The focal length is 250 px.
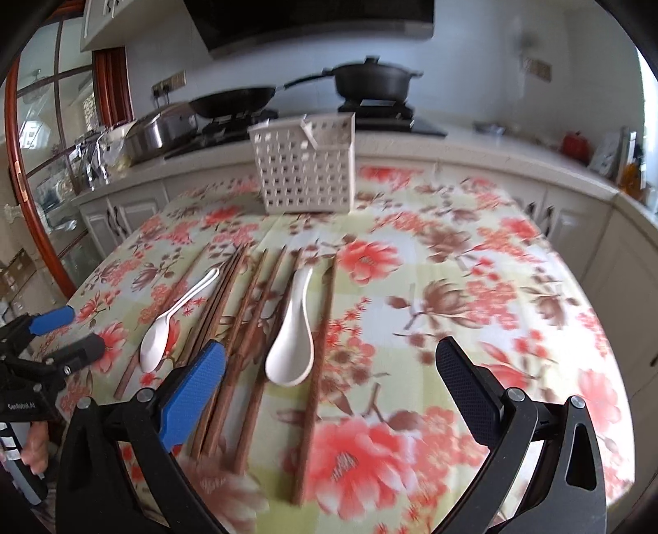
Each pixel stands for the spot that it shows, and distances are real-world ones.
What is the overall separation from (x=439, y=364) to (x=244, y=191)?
531 millimetres

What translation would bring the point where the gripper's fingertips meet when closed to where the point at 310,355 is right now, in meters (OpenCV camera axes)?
(-0.016, 0.026, 0.053)

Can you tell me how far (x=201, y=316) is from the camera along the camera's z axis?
0.769 feet

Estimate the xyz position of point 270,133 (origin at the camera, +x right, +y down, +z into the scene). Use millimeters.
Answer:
(-85, -196, 315)

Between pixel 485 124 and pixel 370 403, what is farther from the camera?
pixel 485 124

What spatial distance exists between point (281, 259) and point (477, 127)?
830 millimetres

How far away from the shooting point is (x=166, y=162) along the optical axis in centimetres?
56.0

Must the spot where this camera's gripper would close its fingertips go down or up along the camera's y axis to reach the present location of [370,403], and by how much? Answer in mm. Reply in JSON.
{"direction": "down", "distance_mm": 58}

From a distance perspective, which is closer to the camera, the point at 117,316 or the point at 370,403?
the point at 370,403

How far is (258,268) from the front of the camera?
29.0cm

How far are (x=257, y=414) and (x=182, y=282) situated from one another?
0.680ft

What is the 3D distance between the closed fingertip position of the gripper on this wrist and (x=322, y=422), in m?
0.07

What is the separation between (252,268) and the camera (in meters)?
0.30

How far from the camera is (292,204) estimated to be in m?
0.39

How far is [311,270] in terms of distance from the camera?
0.922ft

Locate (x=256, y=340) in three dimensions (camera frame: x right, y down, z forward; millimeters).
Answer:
(-66, 61, 215)

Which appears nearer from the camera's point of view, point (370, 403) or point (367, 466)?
point (367, 466)

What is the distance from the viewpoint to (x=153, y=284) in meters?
0.29

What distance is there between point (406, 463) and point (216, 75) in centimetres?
140.3

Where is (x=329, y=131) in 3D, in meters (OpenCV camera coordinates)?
(-0.002, -0.229, 0.371)

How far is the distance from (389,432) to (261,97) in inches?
34.17

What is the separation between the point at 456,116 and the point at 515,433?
1.14 meters

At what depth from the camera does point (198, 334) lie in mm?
218

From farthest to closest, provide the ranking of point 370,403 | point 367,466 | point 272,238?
point 272,238 → point 370,403 → point 367,466

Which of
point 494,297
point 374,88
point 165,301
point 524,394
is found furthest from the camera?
point 374,88

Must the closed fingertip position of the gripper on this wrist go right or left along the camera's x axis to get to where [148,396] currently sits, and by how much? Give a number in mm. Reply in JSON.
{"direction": "left", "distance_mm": 62}

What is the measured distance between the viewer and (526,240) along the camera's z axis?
30.7 centimetres
